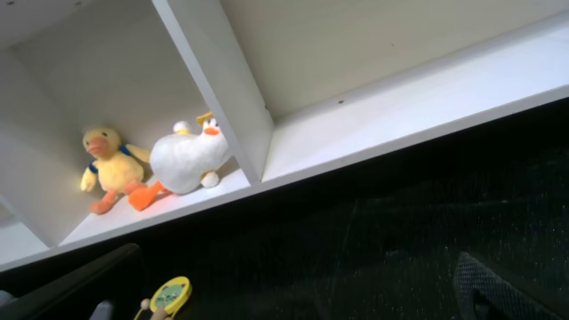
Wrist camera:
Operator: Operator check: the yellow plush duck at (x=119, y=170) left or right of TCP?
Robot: left
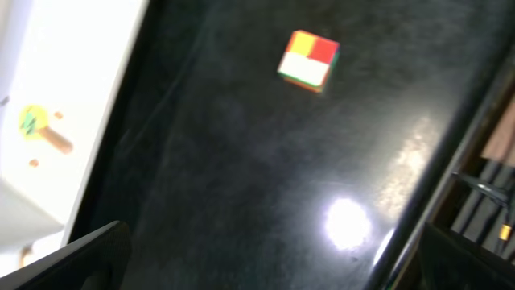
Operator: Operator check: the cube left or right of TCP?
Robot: right
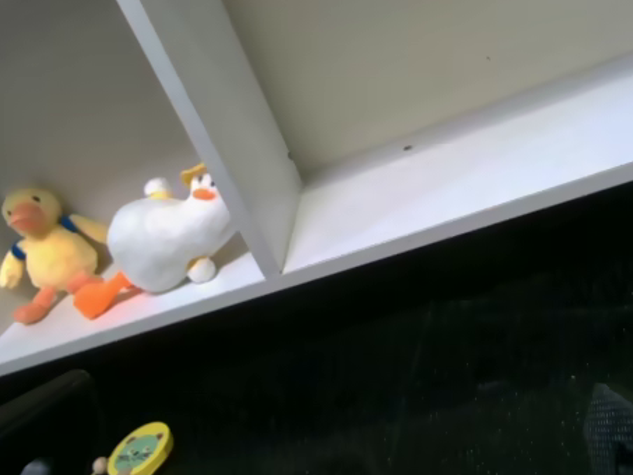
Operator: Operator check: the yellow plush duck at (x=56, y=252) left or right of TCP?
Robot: left
